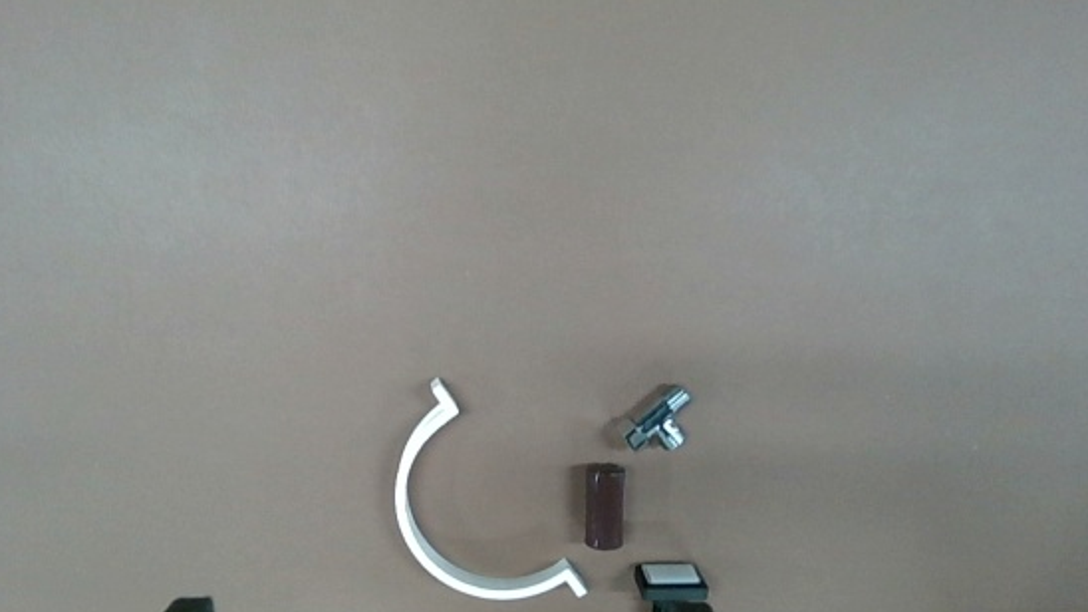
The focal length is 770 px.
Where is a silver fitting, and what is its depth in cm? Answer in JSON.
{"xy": [654, 426], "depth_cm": 57.8}
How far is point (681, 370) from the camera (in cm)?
59.2
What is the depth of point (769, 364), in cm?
59.5
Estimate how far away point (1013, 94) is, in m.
0.576
